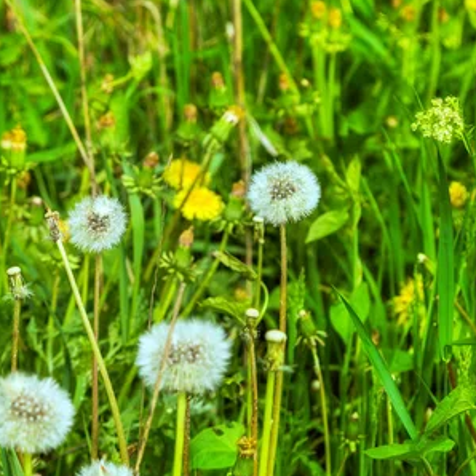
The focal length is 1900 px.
object width the white dandelion puffball at (184, 357): 0.047 m
the white dandelion puffball at (184, 357) z-depth: 0.937 m
estimated width of the green plant stalk at (98, 357): 0.003 m
